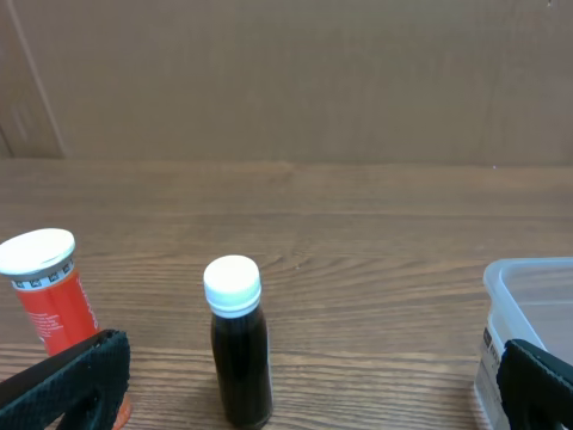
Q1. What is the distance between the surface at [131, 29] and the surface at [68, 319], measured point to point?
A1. 18.4 inches.

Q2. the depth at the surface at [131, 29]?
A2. 21.3 inches.

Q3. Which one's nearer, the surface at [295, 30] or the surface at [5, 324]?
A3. The surface at [5, 324].

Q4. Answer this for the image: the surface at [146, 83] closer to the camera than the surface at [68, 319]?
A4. No.

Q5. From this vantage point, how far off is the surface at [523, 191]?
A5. 19.9 inches.

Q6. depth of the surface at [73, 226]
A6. 18.6 inches.

